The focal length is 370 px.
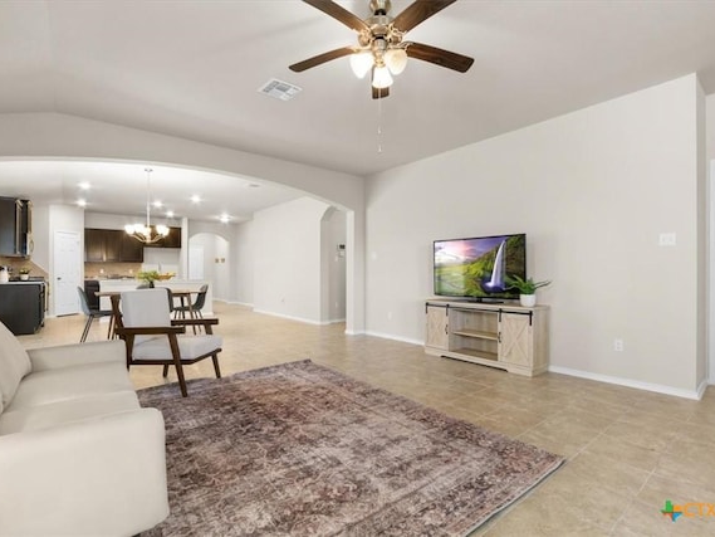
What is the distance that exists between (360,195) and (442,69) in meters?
3.66

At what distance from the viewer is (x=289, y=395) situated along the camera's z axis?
3290mm

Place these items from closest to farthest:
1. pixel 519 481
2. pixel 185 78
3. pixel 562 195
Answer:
1. pixel 519 481
2. pixel 185 78
3. pixel 562 195

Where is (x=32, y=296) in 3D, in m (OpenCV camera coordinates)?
(-5.82, 0.50, 6.68)

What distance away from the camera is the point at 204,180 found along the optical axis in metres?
6.65

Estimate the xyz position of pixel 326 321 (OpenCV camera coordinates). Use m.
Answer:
(-0.66, 1.13, 7.84)

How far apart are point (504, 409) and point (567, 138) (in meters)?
2.90

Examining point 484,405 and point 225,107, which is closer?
point 484,405

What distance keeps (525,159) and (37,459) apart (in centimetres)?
468

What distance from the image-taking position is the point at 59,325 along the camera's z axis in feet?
25.8

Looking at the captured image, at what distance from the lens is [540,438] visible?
243 cm

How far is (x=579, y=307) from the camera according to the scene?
3.80 meters

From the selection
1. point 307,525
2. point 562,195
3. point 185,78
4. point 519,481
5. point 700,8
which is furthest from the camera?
point 562,195

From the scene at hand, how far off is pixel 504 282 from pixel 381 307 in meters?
2.54

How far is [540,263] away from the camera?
4.12 metres

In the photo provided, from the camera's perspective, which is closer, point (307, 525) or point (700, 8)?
point (307, 525)

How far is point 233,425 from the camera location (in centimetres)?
266

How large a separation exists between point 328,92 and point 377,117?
76 centimetres

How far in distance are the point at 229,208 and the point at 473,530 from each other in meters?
9.24

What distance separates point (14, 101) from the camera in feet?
11.4

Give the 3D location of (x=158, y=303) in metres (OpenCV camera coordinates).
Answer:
(-1.89, 0.34, 3.53)

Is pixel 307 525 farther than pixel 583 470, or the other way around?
pixel 583 470

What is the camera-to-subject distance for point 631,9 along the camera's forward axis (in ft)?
7.46
